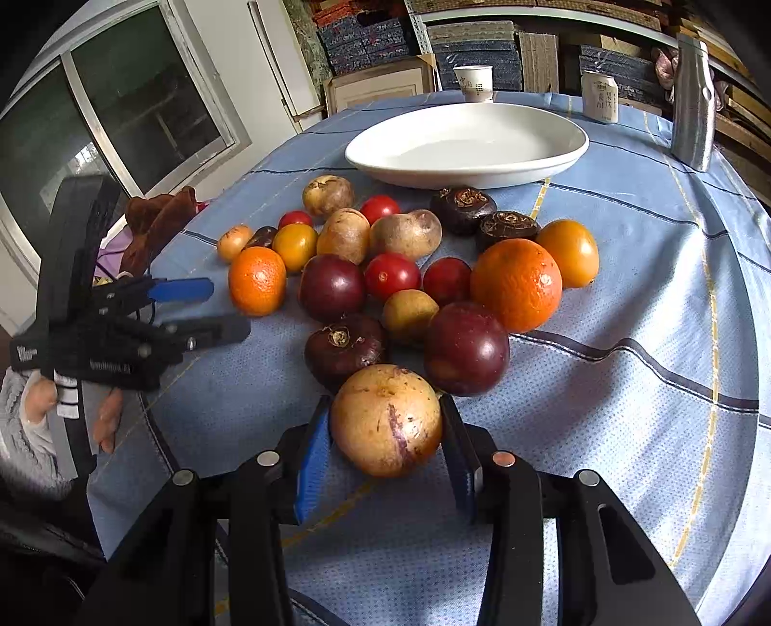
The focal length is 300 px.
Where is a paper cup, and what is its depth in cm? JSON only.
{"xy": [480, 81], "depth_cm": 36.5}
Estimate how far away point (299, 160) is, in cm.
42.0
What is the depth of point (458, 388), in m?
0.114
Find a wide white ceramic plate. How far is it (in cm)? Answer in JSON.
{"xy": [477, 144], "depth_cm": 27.7}
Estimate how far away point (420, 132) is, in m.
0.325
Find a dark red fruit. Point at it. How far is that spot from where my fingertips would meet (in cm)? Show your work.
Where the fingertips would meet: at (390, 410), depth: about 12.9 cm
Dark red fruit: at (467, 344), depth: about 10.9 cm
Ahead = object depth - fingertip depth = 10.9 - 12.9 = -2.0 cm
Right of the fingertips: about 2.9 cm
Down from the fingertips: about -3.0 cm
Straight-line distance = sqrt(ahead^2 + right^2 + down^2) = sqrt((-2.0)^2 + 2.9^2 + (-3.0)^2) = 4.6 cm
